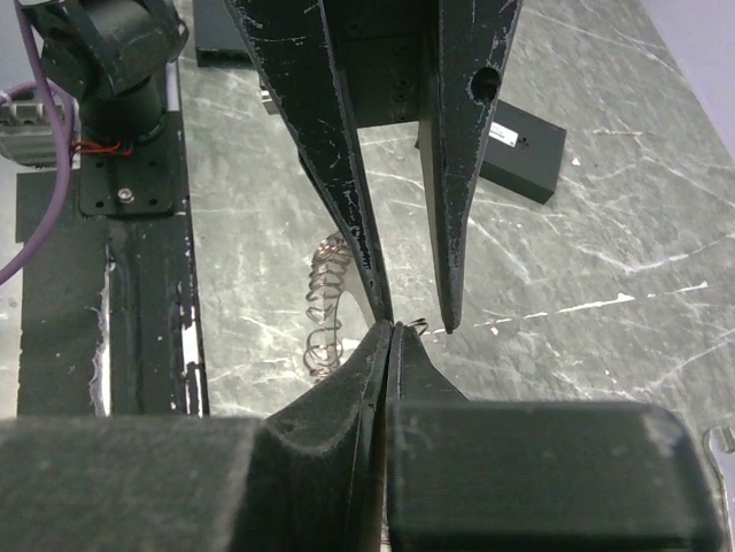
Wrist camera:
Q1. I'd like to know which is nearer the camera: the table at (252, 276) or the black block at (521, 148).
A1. The table.

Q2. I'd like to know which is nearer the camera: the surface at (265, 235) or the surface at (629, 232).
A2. The surface at (265, 235).

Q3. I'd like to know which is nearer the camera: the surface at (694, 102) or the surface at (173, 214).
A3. The surface at (173, 214).

